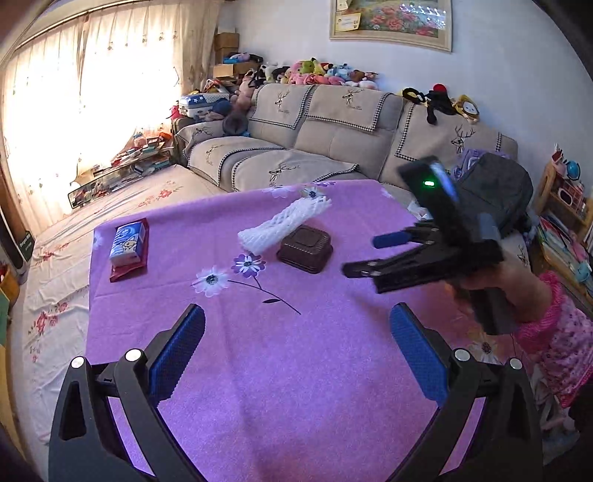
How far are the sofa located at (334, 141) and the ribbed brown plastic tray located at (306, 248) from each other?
1333 millimetres
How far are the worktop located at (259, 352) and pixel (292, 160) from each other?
1200 millimetres
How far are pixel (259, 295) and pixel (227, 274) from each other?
56 millimetres
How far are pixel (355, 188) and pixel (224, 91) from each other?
2398 millimetres
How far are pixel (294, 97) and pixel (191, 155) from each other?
990 millimetres
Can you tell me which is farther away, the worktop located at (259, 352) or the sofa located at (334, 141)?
the sofa
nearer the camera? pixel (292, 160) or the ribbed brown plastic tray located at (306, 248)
the ribbed brown plastic tray located at (306, 248)
